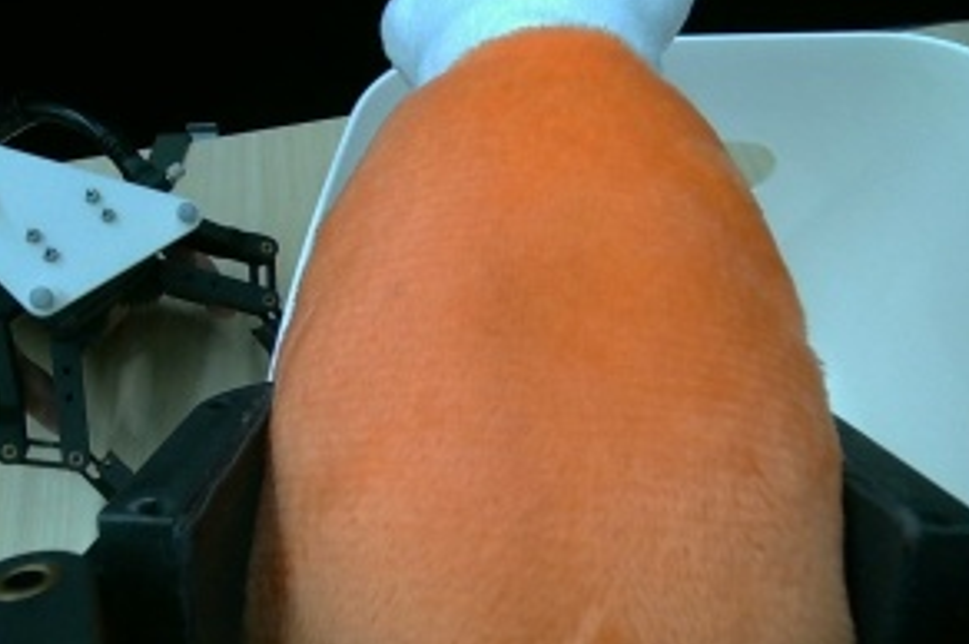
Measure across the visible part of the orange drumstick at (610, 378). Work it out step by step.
Actual span: about 5.7 cm
Endpoints: (277, 378), (821, 378)
Span in the image = 821 - 277 = 544 px
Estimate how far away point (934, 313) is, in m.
0.236
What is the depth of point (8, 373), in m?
0.259
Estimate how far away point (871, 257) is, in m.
0.257
